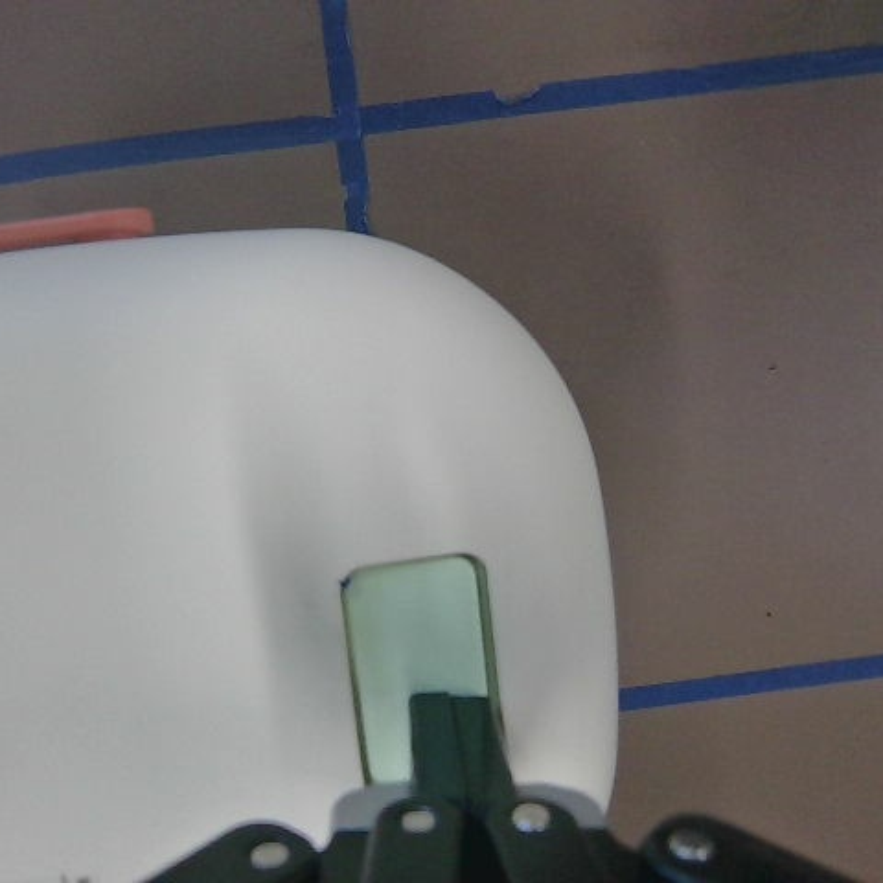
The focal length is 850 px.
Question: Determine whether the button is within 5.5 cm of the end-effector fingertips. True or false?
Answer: True.

